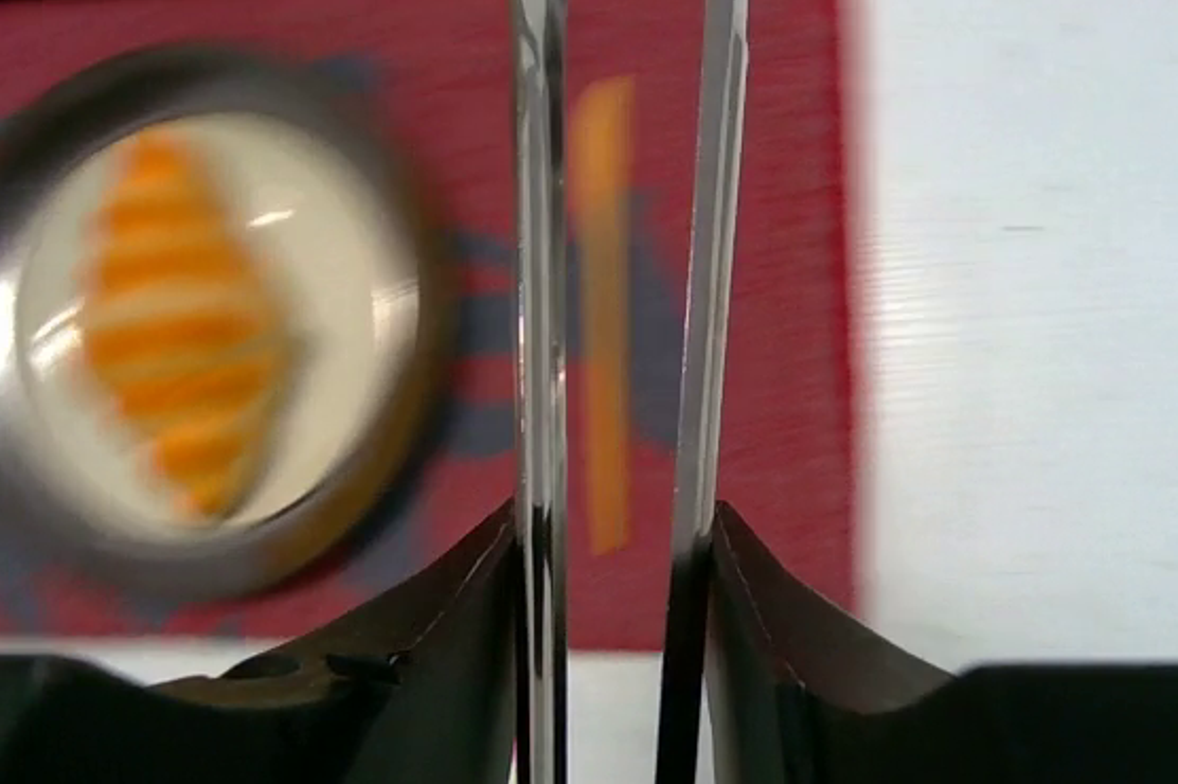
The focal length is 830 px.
Input: After exchanging the two side halves of this picture, would the right half contain the plate @ (335, 215)?
[a] no [b] yes
Output: [b] yes
Input: If the camera pans steadily, which direction, right or left, keeps the plate @ (335, 215) in view the longest?
[a] right [b] left
Output: [b] left
